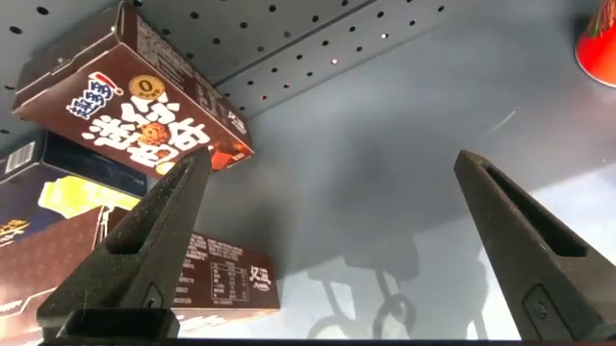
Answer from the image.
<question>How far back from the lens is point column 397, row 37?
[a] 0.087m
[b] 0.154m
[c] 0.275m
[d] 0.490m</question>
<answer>[c]</answer>
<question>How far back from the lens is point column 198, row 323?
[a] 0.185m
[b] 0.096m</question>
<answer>[a]</answer>
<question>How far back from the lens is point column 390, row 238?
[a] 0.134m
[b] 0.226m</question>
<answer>[b]</answer>
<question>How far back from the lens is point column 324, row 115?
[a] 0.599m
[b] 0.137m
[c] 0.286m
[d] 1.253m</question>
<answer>[c]</answer>
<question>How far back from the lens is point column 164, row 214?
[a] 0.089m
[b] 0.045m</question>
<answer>[a]</answer>
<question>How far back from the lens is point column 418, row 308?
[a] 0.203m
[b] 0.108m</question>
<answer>[a]</answer>
